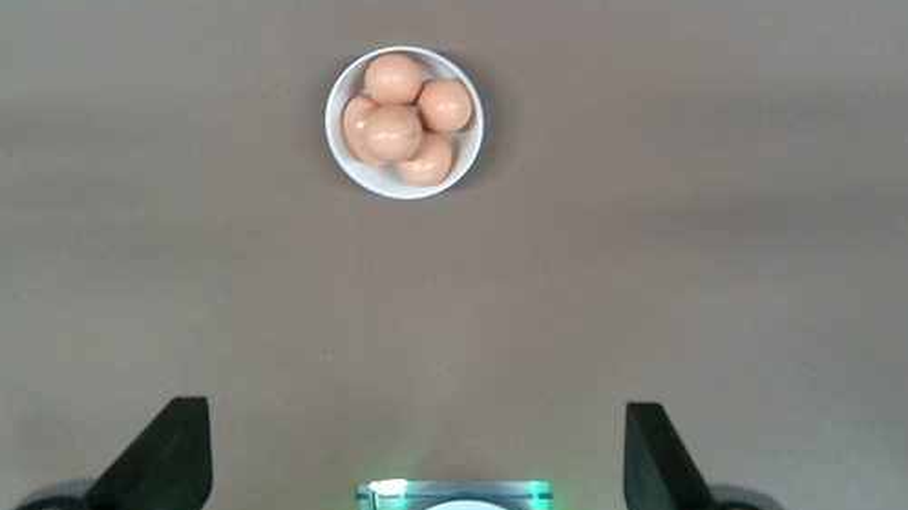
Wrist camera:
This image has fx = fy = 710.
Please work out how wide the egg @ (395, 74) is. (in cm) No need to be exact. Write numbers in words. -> four centimetres
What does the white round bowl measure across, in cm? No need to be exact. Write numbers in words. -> twelve centimetres
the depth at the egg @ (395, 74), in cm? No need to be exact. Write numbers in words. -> fifty-two centimetres
